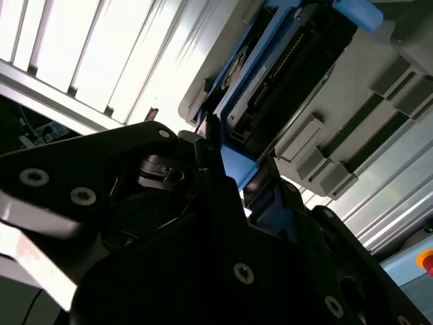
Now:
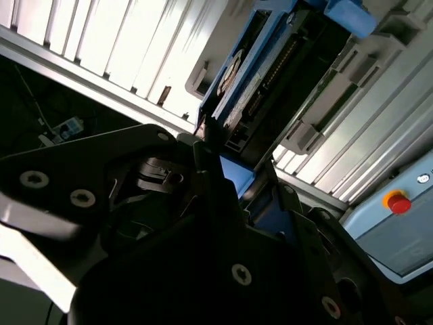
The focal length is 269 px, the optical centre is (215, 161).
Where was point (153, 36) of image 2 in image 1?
[134, 42]
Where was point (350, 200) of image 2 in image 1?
[372, 249]
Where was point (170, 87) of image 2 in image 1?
[156, 110]
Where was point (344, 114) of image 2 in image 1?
[381, 150]
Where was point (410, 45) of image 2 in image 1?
out of view
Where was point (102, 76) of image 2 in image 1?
[67, 93]
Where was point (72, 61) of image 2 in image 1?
[25, 71]
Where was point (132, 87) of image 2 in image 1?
[107, 108]
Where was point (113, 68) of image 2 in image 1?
[81, 82]
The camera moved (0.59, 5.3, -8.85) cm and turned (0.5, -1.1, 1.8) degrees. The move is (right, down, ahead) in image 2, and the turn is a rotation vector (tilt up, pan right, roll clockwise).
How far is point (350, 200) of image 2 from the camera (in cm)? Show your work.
Match in image 1: (372, 249)
Lens distortion: small
With the camera's turn undone = (372, 249) rotated by (-0.5, 1.1, -1.8) degrees = (382, 248)
Parallax in y = 248 − 200 = 48 px
Pixels from centre = 248 − 161 = 87 px
Depth = (focal length × move down − pixels from centre × move ahead) / parallax = (269 × 5.3 − 87 × (-8.85)) / 48 = (1425.7 − (-769.95)) / 48 = 2195.65 / 48 = 45.7 cm
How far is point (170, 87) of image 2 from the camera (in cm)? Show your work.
Match in image 1: (156, 110)
Lens distortion: small
With the camera's turn undone = (156, 110) rotated by (-0.5, 1.1, -1.8) degrees = (160, 114)
Parallax in y = 114 − 87 = 27 px
Pixels from centre = 114 − 161 = -47 px
Depth = (focal length × move down − pixels from centre × move ahead) / parallax = (269 × 5.3 − (-47) × (-8.85)) / 27 = (1425.7 − 415.95) / 27 = 1009.75 / 27 = 37.4 cm
